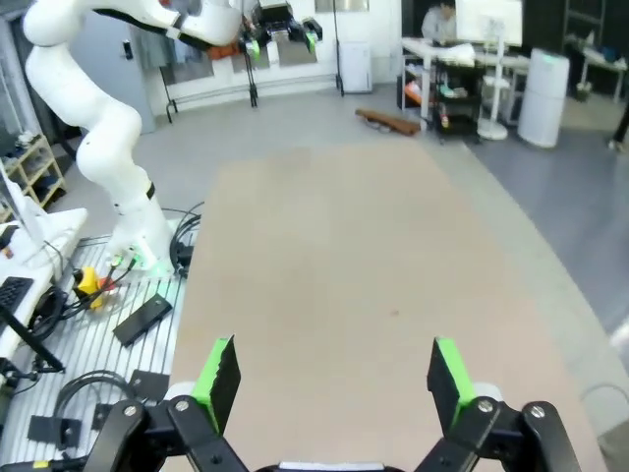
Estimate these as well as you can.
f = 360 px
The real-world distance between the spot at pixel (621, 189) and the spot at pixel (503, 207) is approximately 1.43 m.
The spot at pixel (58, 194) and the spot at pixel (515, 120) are 4.68 m apart.
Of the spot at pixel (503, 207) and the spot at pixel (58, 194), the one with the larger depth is the spot at pixel (58, 194).
